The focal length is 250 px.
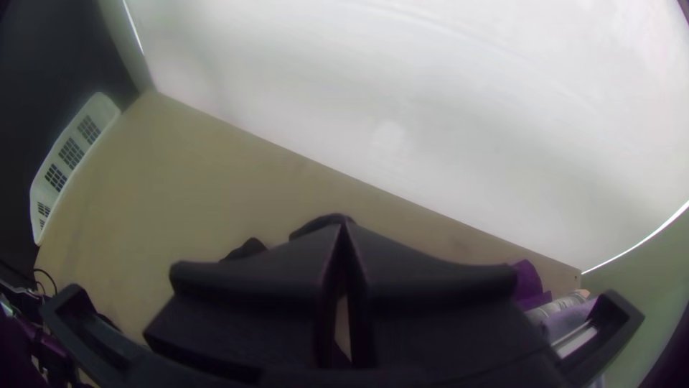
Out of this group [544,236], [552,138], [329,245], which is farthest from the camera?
[544,236]

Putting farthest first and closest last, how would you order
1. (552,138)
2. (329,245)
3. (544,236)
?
(544,236), (552,138), (329,245)

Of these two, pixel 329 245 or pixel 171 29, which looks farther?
pixel 171 29

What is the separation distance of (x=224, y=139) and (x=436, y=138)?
0.399 meters

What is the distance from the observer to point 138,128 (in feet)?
1.523

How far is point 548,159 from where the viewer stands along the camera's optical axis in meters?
0.314

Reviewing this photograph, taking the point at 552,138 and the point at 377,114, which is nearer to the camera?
the point at 552,138

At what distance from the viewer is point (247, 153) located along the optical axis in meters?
0.428

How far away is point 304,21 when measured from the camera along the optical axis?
346 millimetres

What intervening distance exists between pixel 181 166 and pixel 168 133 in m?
0.124

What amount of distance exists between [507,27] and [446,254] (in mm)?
327

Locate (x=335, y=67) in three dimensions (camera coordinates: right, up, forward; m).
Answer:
(-0.016, 0.164, 0.393)

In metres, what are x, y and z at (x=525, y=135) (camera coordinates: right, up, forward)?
(0.286, 0.046, 0.313)

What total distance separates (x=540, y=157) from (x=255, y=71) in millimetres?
583

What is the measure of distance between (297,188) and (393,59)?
24.9cm

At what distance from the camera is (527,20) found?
195 millimetres

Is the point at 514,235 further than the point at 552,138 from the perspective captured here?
Yes

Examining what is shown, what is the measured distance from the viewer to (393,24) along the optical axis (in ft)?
0.964

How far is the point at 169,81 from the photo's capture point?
2.369ft

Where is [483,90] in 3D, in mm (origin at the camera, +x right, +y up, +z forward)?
(198, 106, 303)

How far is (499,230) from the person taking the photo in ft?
1.607

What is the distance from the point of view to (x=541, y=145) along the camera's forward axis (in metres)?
0.307

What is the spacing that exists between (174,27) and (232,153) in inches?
17.81
